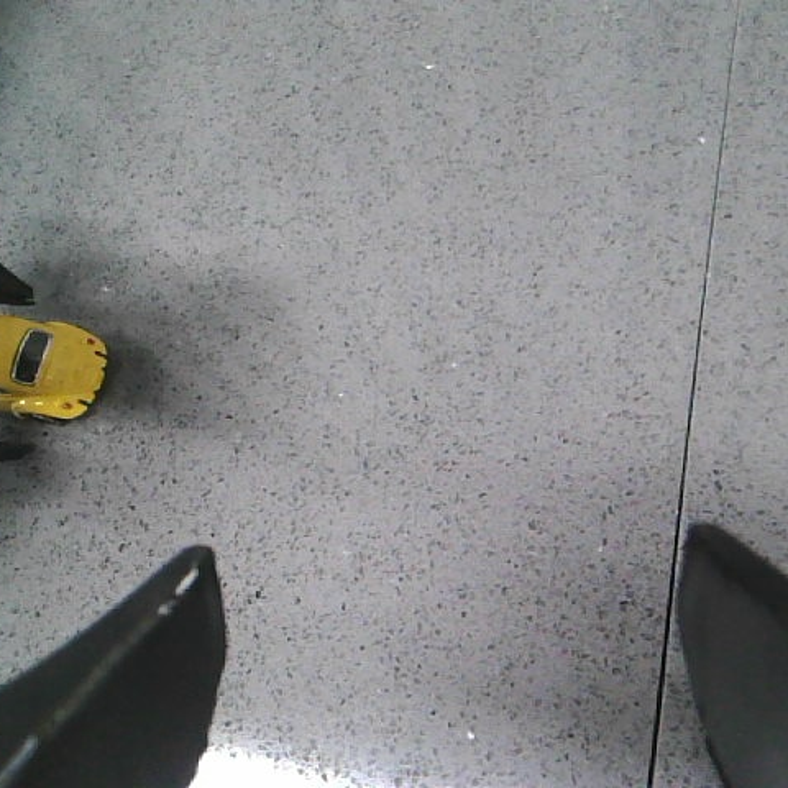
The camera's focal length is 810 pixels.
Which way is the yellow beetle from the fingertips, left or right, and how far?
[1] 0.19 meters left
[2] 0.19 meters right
1
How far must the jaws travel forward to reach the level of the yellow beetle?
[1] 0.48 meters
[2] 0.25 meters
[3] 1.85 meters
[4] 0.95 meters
2
